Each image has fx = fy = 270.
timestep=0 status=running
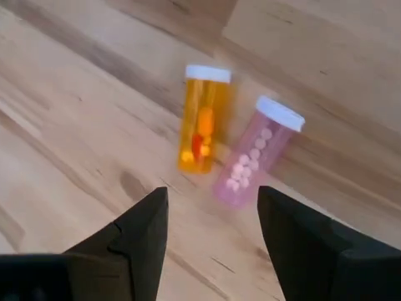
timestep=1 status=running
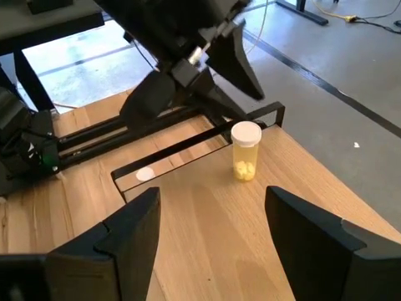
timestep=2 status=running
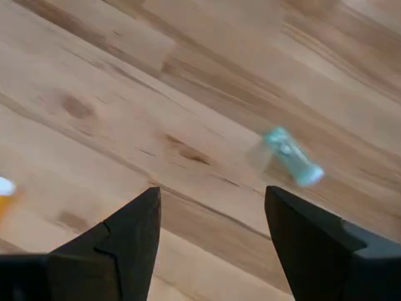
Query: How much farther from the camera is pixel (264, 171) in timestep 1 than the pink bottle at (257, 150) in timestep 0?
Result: 122 mm
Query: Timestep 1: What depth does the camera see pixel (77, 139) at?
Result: Around 541 mm
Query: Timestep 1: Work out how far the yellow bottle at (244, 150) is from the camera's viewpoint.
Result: Around 247 mm
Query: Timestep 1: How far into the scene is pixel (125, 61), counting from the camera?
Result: Around 2457 mm
